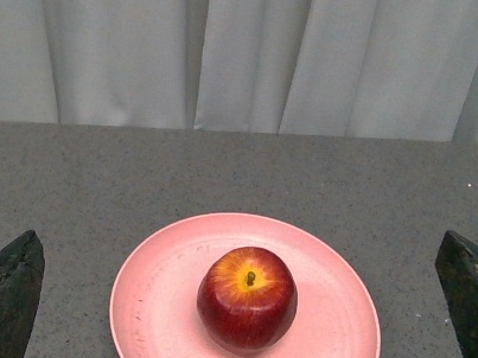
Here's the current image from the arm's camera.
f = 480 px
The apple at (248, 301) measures 7.9 cm across.
